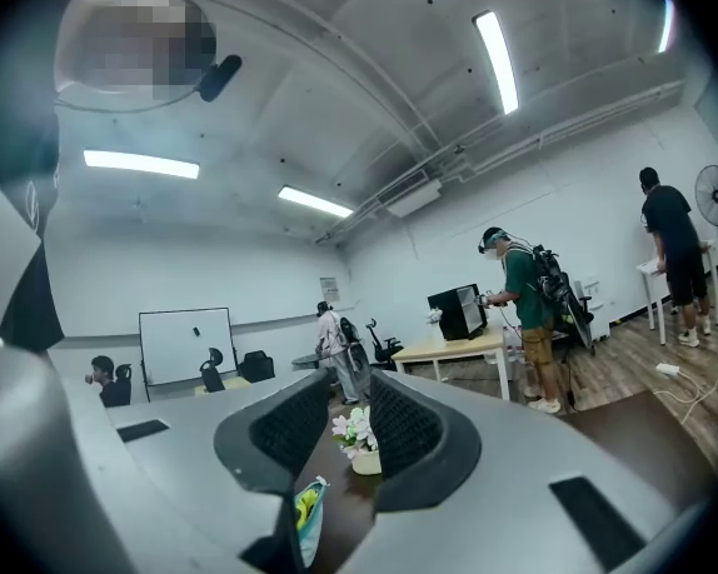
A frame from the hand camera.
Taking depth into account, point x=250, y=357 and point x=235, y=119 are 10.5 feet apart.
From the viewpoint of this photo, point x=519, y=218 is 7.5 feet away.
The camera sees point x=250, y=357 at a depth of 8.5 feet.
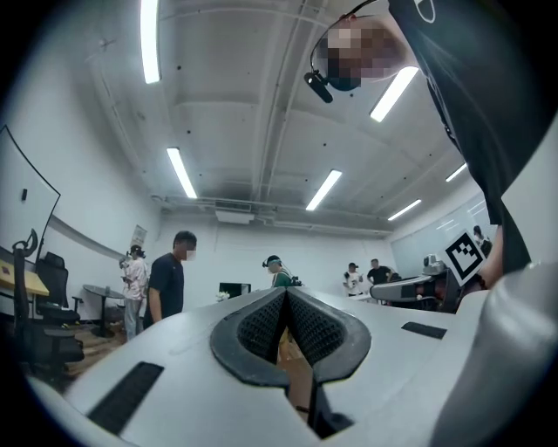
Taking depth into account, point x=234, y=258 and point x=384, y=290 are 11.6 feet apart.
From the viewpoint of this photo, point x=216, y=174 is 9.1 feet away.
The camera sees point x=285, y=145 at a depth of 7.9 feet.
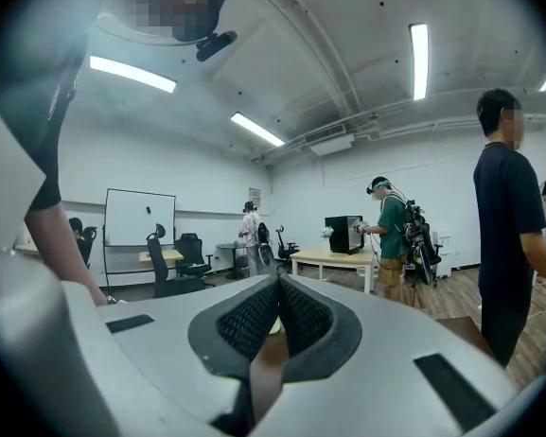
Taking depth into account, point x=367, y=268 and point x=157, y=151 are 12.6 feet apart.
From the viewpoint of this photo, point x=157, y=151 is 7.3 feet away.
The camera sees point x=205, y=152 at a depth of 9.8 feet.
